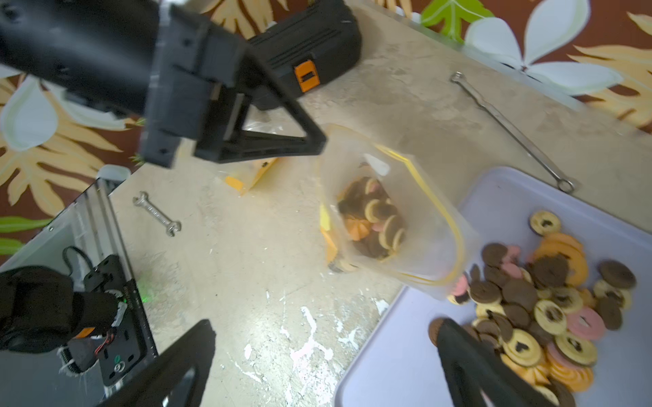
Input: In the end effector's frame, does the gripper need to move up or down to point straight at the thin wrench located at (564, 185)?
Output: The gripper should go down.
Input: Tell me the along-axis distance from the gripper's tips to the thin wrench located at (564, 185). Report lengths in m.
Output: Approximately 0.213 m.
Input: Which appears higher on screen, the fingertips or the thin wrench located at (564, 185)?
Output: In the frame, the thin wrench located at (564, 185) appears higher than the fingertips.
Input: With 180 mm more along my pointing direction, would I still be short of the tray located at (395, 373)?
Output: No
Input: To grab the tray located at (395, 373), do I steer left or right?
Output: Hmm, right.
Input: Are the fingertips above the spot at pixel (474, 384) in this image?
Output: Yes.
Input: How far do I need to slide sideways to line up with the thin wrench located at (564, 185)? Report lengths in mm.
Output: About 308 mm to the right.
